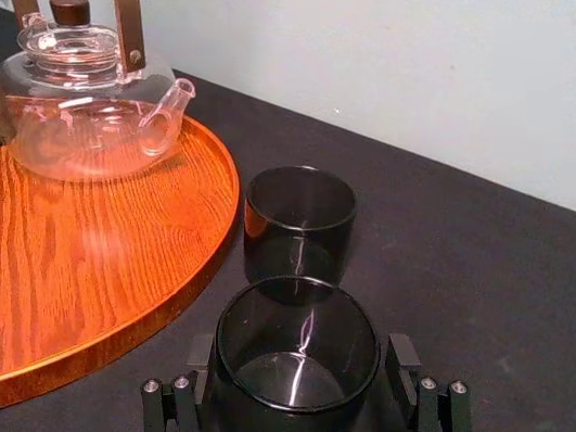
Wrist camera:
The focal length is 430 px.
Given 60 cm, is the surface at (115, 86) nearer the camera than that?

yes

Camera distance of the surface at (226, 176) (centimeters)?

It's about 35.9 cm away.

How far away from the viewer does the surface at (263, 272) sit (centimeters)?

About 25.6 cm.

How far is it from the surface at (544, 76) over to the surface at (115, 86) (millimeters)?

Approximately 333 mm.

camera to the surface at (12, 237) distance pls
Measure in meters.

Estimated at 0.283 m.

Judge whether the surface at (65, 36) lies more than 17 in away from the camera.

no

